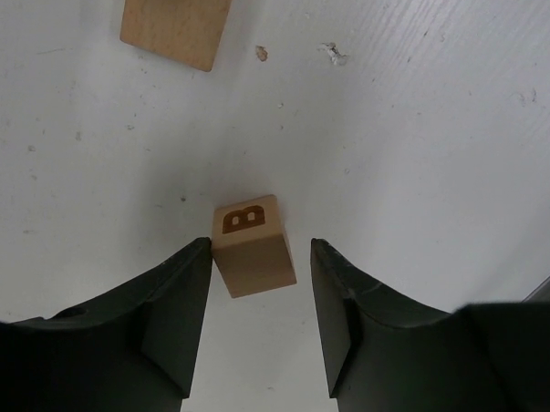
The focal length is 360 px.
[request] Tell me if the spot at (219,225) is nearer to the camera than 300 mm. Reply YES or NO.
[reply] YES
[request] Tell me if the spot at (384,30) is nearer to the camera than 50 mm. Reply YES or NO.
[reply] NO
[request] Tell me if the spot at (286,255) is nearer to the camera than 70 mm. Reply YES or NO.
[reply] NO
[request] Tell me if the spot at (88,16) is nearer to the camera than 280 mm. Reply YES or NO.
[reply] YES
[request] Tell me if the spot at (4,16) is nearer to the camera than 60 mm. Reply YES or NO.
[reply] NO
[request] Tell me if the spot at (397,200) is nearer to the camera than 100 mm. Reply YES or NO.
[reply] NO
